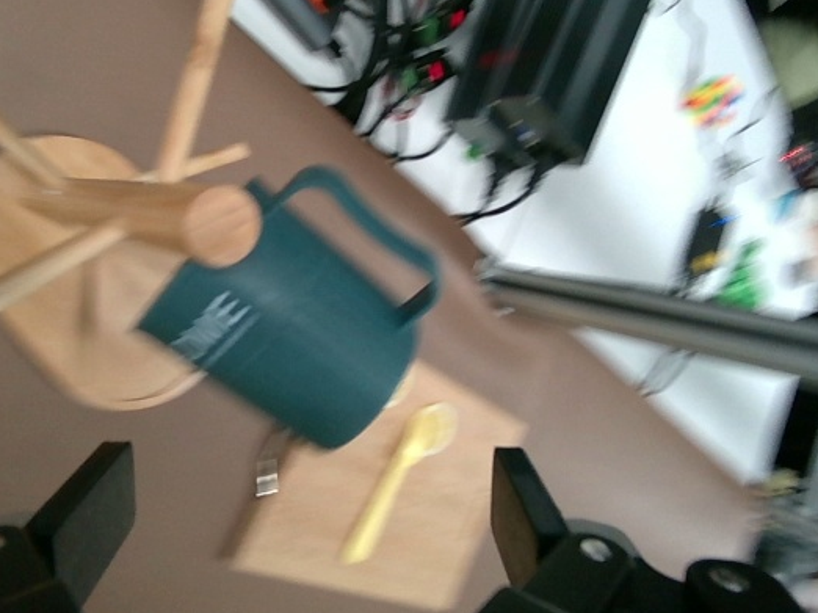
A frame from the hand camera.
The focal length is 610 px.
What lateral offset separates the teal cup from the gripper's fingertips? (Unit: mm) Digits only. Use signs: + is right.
-11

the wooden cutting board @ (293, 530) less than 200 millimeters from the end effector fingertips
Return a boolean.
false

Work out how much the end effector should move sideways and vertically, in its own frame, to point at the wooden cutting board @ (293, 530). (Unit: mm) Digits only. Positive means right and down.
-45, 230

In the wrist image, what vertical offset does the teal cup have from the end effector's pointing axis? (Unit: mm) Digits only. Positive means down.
-33

